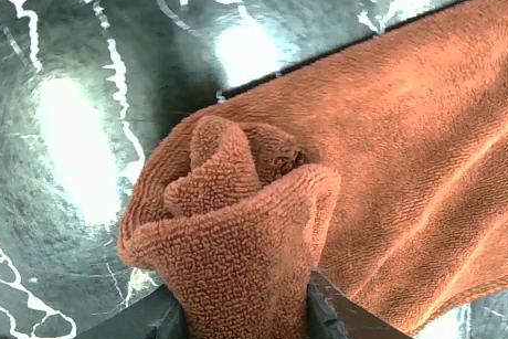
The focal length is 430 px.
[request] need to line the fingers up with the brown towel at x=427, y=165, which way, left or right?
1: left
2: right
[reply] 2
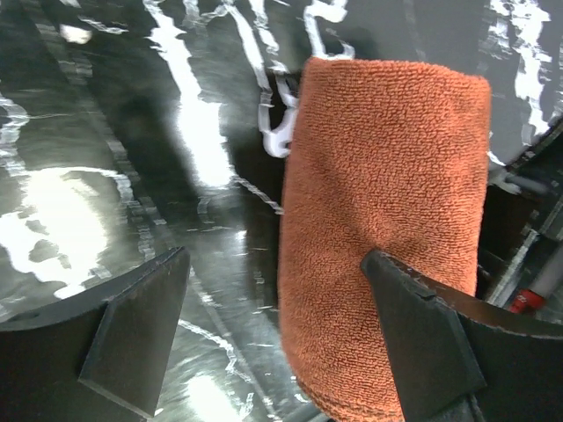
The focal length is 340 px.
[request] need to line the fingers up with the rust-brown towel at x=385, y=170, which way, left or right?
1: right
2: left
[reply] 1
